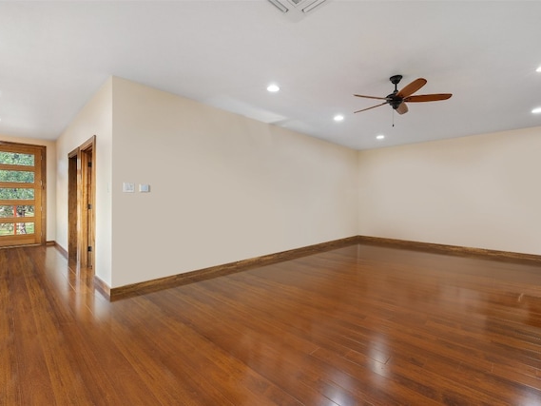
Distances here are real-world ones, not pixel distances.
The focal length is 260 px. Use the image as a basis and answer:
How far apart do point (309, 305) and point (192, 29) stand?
2999mm

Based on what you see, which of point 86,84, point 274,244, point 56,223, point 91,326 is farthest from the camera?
point 56,223

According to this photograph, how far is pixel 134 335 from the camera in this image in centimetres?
238

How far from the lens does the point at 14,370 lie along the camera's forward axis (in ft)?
6.26

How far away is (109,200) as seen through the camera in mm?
3339

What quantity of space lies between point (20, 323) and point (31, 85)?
9.70ft

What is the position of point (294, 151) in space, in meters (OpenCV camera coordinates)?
(0.54, -1.14, 5.73)

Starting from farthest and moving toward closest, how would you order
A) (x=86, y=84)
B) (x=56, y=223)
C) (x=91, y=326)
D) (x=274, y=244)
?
(x=56, y=223)
(x=274, y=244)
(x=86, y=84)
(x=91, y=326)

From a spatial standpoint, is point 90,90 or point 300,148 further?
point 300,148

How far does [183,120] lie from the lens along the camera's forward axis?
3.90 m

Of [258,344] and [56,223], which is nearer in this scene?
[258,344]

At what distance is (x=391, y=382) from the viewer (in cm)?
168

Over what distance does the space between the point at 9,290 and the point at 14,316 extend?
3.42 ft

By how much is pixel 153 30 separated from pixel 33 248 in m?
6.43

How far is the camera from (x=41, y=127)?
18.4 feet

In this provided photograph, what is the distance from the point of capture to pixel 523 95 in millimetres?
3533

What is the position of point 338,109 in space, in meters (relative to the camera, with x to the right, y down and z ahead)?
(1.13, -1.54, 4.25)

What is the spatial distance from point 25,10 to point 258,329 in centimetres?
330

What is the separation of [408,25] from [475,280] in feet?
11.9

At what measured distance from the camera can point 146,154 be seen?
11.8 ft

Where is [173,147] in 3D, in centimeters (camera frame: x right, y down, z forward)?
(-139, -80, 382)

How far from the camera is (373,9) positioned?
2029 mm

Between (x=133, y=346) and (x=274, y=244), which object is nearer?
(x=133, y=346)
